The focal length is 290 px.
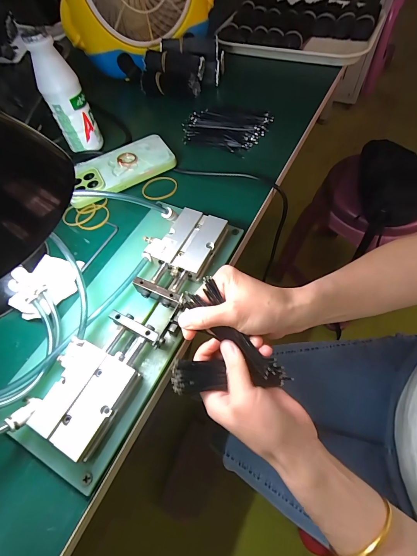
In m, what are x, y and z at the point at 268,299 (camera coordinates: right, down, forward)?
(0.053, 0.018, 0.252)

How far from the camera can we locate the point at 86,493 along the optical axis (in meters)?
0.216

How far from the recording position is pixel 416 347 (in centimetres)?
44.2

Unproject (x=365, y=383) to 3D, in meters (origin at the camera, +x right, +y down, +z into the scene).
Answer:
(0.244, 0.165, 0.448)

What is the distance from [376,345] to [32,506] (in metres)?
0.482

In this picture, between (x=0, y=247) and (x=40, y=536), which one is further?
(x=40, y=536)

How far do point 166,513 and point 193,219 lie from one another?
0.836 m

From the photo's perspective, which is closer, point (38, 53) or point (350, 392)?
point (38, 53)

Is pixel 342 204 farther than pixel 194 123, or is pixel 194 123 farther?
pixel 342 204

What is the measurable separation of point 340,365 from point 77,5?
70.3 cm

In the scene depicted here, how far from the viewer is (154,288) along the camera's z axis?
0.278 m

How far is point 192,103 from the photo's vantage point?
50.5cm

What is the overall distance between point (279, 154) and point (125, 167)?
0.217 m

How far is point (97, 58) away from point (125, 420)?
1.921 feet

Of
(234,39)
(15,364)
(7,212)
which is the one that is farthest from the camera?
(234,39)

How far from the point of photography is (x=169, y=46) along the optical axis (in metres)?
0.484

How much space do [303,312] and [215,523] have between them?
32.47 inches

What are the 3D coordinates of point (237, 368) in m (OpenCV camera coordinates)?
(0.024, 0.076, 0.243)

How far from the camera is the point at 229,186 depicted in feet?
1.251

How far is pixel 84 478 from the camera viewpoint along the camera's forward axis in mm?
218

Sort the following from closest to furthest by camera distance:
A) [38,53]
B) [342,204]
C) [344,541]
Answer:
[344,541] < [38,53] < [342,204]

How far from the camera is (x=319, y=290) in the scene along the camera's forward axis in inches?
10.69

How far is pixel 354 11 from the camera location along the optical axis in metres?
0.570
